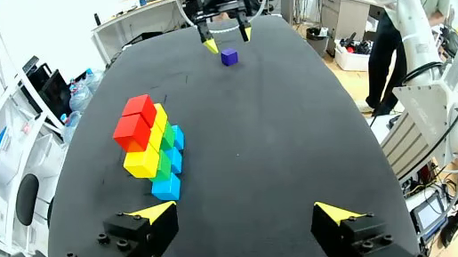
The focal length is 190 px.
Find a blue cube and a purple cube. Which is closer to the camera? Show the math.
Blue cube: at (173, 154), depth ≈ 25.6 cm
Purple cube: at (229, 54), depth ≈ 40.9 cm
Compare the depths: 25.6 < 40.9
Closer: blue cube
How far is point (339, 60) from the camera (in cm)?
162.1
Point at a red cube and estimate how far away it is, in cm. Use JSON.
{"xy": [140, 105], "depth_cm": 19.4}
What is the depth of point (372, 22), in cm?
145.5
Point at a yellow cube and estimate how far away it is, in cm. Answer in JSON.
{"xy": [141, 164], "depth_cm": 18.0}
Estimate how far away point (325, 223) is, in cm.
8.7
